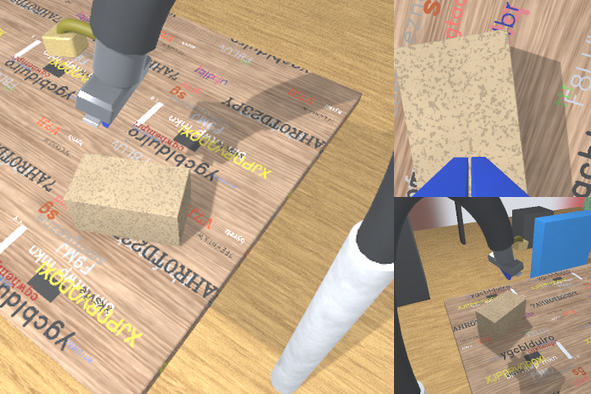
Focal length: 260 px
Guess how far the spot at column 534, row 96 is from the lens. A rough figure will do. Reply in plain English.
It's 0.28 metres away.
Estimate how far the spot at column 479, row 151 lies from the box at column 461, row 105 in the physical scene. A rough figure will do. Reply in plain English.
approx 0.04 metres
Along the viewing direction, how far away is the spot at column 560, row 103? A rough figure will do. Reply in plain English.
Roughly 0.28 metres.
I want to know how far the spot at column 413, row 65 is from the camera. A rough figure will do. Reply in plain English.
Its depth is about 0.19 metres.
